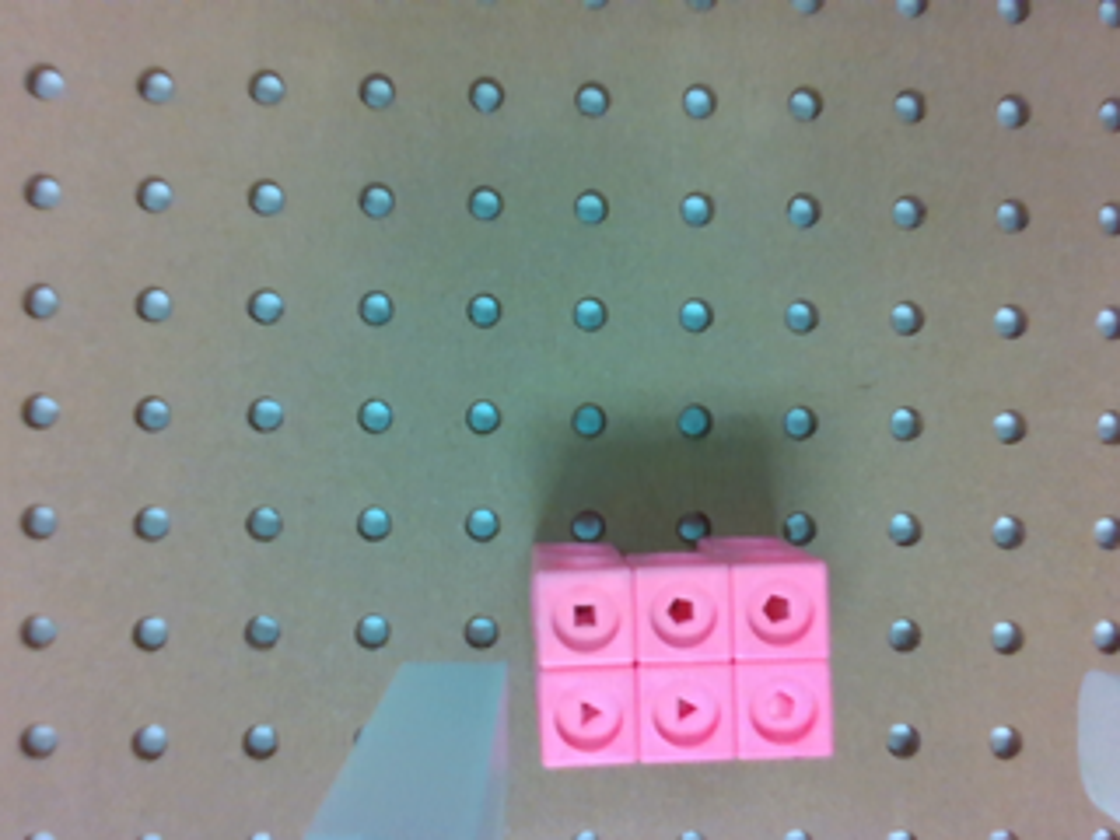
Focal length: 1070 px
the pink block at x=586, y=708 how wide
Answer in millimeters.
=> 19 mm.
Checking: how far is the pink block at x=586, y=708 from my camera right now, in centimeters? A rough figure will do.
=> 22 cm.
